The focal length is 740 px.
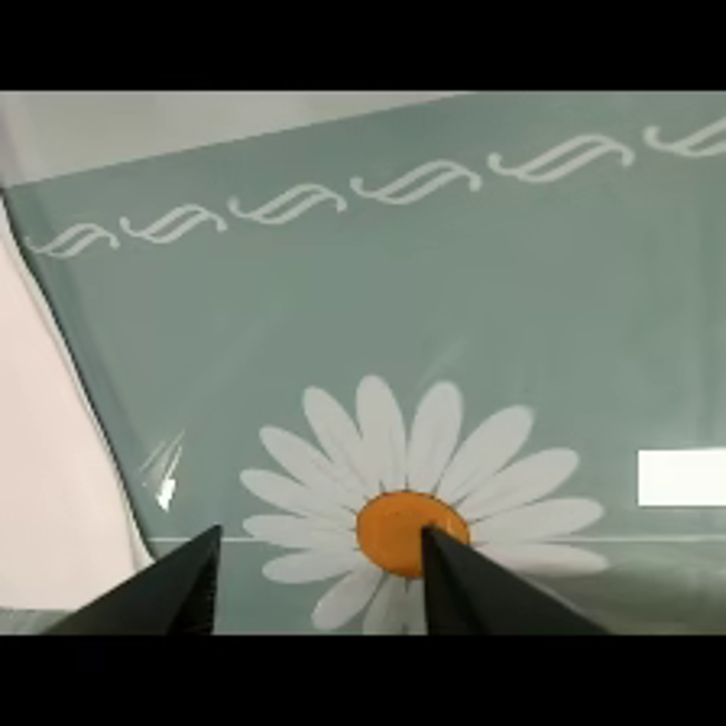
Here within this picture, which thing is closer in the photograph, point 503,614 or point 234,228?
point 503,614

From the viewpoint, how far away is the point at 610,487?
0.216 metres

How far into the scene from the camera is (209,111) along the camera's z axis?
194 mm

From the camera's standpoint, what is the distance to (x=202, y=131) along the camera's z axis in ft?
0.648

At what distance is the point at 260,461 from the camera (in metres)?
0.249

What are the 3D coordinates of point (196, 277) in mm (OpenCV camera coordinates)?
(-35, -38, 220)

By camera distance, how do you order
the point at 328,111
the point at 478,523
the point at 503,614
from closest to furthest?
the point at 503,614, the point at 328,111, the point at 478,523

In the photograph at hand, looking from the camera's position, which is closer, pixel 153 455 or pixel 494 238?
pixel 494 238

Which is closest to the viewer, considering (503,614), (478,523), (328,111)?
(503,614)

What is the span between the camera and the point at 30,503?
0.289 metres

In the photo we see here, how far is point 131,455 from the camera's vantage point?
26.5 centimetres

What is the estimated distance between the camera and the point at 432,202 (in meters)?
0.189

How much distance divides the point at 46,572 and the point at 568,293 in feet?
0.764

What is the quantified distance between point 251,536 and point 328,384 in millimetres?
74

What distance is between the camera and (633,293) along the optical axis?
0.186 metres

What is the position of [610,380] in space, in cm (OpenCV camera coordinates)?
(7.9, -0.6, 19.9)

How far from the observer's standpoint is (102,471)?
0.888 feet

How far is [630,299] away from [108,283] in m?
0.150

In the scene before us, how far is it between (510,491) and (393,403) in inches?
1.77

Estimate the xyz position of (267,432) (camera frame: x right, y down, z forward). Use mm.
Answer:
(-15, 9, 242)

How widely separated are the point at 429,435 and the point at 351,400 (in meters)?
0.026

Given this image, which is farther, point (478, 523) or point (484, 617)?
point (478, 523)

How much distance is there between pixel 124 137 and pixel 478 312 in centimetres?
10.8
